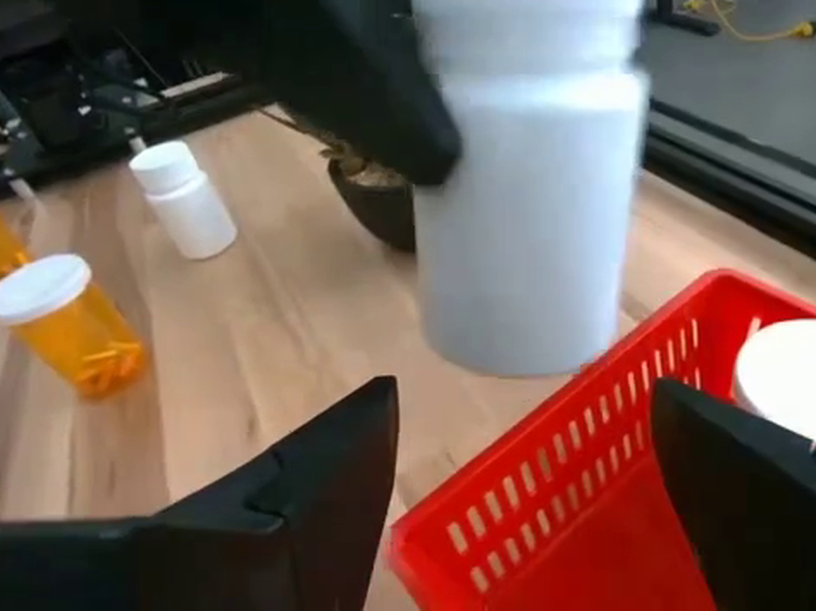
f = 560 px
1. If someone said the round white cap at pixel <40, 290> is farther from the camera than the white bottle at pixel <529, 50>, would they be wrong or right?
Right
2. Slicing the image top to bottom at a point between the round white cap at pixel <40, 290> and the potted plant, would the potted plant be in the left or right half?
Right
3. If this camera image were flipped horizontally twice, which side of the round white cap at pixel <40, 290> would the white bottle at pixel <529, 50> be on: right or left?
Right
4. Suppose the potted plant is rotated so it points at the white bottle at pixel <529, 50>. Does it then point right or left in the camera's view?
Right
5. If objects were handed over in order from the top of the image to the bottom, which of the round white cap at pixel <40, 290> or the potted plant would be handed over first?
The potted plant
